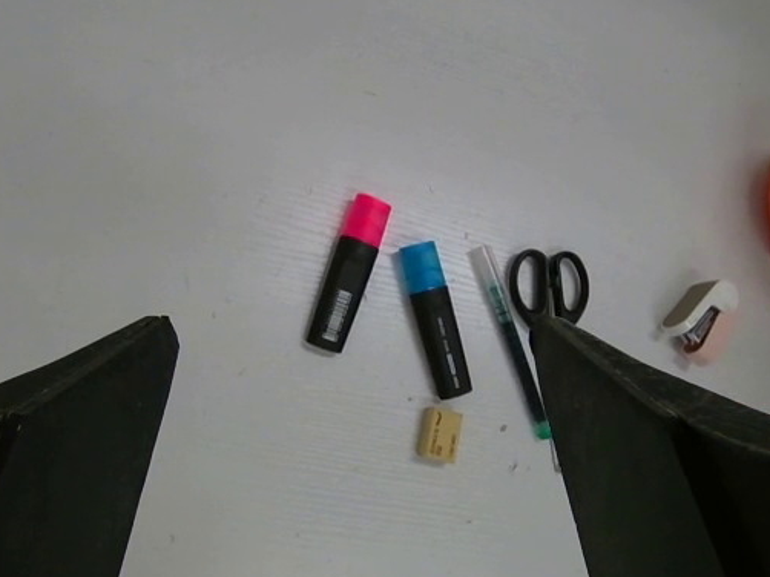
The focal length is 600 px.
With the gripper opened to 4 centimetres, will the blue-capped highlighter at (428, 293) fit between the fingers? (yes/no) yes
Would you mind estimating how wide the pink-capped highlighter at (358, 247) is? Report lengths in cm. roughly 2.5 centimetres
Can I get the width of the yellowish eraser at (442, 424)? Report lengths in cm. roughly 2.5 centimetres
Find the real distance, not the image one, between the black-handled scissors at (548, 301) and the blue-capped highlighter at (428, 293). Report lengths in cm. roughly 9.8 centimetres
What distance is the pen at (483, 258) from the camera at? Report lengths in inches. roughly 16.8 inches
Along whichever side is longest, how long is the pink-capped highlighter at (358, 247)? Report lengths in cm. roughly 10.4 centimetres
